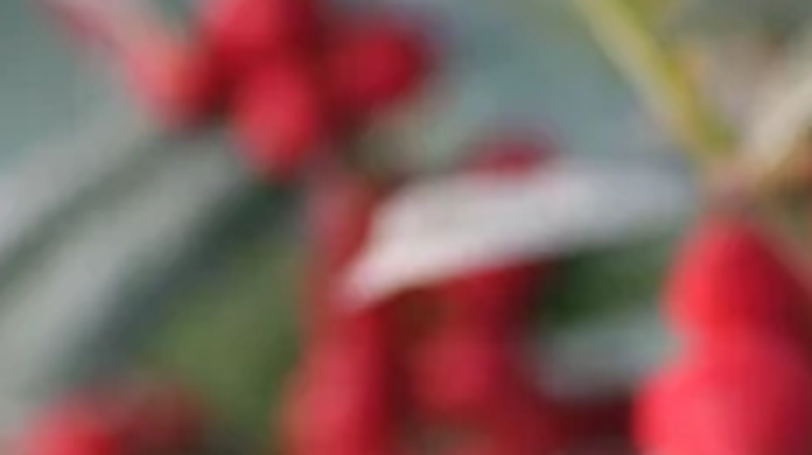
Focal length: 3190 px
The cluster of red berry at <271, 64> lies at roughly 26 cm from the camera.
